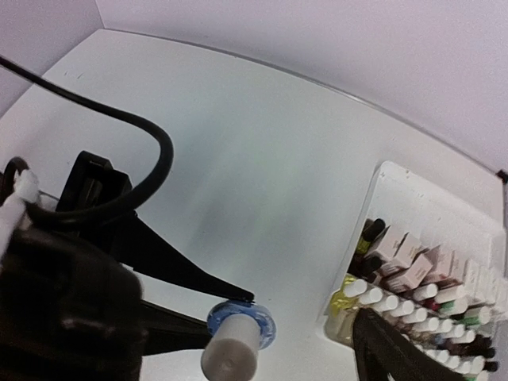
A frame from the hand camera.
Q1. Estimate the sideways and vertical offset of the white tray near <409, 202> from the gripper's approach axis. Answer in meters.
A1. right 0.254 / down 0.094

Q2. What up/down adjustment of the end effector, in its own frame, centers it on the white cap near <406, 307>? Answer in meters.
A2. down 0.131

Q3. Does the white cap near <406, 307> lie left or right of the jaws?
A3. right

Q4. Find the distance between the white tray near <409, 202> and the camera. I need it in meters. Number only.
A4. 0.373

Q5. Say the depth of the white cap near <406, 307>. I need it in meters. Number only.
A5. 0.241

